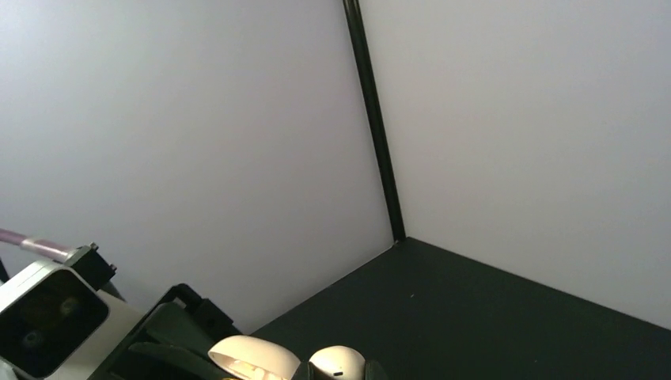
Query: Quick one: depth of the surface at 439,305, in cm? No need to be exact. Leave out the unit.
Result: 72
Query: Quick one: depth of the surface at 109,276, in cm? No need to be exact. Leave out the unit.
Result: 20
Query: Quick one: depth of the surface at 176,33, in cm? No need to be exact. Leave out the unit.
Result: 66
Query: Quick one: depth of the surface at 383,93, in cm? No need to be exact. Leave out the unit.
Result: 88
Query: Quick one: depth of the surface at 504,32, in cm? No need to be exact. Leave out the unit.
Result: 58
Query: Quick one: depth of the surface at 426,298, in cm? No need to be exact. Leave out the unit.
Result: 75
